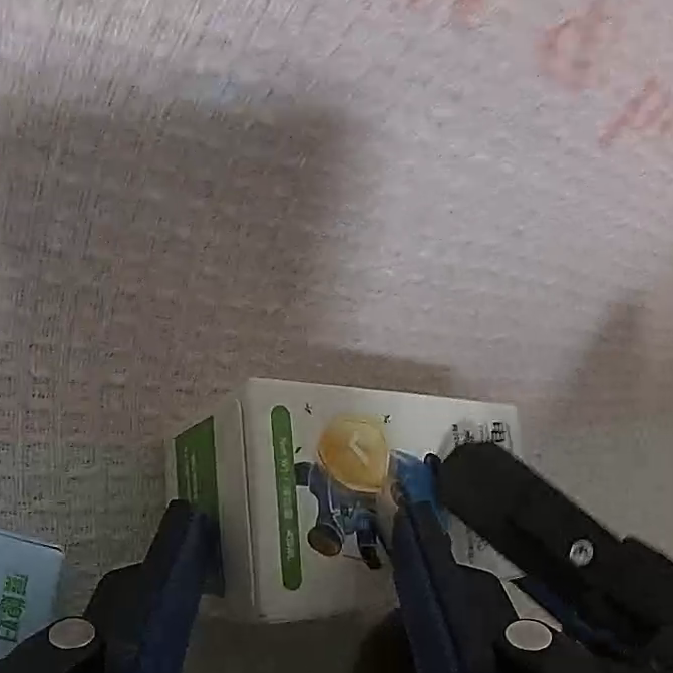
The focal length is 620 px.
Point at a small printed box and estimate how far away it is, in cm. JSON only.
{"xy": [291, 464], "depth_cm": 11.7}
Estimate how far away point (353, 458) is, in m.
0.13
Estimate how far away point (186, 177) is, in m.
0.13
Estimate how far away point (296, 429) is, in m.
0.12
